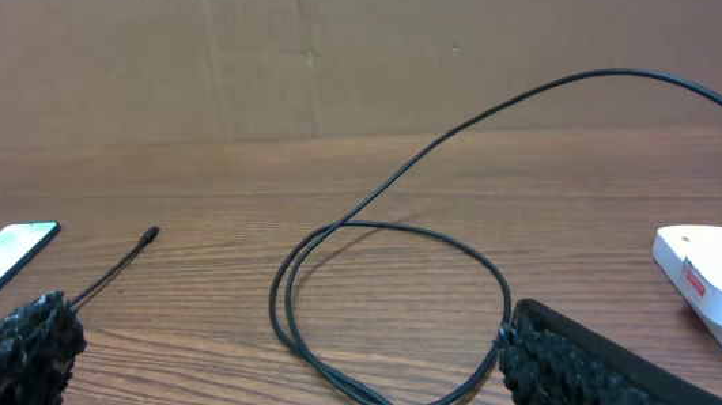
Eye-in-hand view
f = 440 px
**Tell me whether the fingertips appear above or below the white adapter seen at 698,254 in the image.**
below

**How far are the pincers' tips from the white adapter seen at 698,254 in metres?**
approx. 0.322 m

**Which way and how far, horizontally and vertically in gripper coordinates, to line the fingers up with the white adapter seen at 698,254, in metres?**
0.259 m to the right, 0.103 m down

